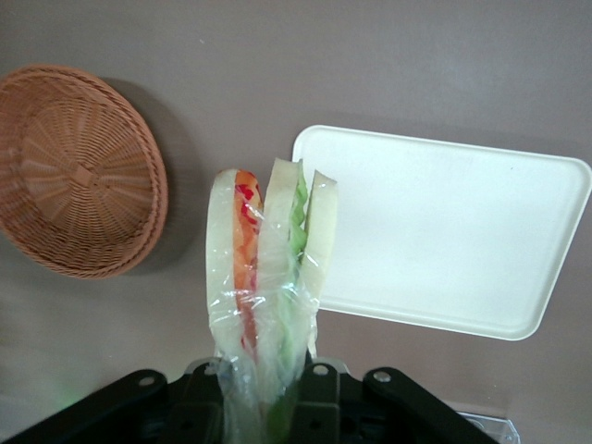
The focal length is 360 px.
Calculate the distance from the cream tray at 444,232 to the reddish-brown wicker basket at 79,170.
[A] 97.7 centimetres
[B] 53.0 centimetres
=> B
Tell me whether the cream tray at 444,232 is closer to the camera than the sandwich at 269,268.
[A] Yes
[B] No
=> B
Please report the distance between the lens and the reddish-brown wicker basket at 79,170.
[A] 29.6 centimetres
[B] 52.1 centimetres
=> B
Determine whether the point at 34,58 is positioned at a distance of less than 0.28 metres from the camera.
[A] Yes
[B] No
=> B
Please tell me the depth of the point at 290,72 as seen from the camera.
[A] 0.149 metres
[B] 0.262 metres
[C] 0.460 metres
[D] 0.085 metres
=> C
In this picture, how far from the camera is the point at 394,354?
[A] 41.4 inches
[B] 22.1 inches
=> B
